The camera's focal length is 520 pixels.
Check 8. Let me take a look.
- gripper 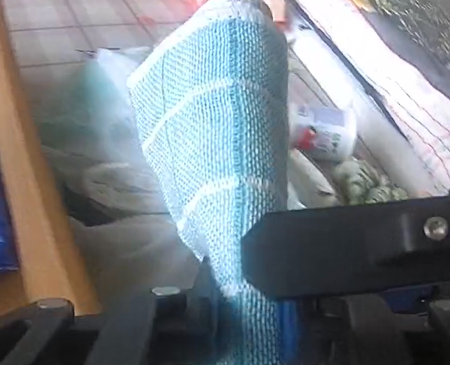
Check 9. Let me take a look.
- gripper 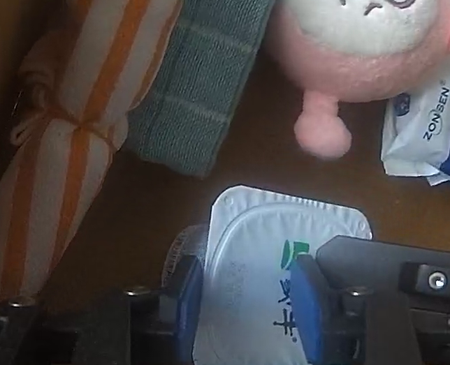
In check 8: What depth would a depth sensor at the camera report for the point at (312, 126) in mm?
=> 480 millimetres
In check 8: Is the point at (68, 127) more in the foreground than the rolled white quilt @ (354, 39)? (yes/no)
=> Yes
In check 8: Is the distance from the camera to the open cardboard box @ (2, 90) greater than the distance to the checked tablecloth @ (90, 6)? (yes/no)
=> No
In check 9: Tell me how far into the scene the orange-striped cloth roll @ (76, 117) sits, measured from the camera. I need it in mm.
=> 173 millimetres
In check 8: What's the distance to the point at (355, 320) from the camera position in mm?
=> 92 millimetres
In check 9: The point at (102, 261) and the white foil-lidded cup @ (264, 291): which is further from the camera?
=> The point at (102, 261)
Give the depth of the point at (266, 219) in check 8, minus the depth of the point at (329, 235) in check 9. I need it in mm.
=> -53 millimetres
